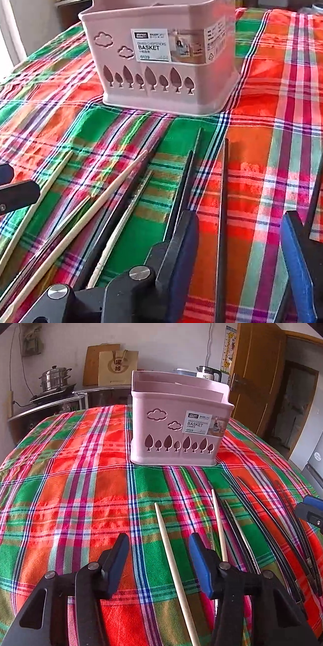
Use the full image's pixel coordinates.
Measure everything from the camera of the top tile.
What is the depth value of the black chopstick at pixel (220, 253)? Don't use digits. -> Sixteen centimetres
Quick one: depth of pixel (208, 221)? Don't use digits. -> Eighteen centimetres
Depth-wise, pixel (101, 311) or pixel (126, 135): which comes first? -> Pixel (101, 311)
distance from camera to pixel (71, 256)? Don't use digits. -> Nineteen centimetres
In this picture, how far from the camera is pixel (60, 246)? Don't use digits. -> Nineteen centimetres
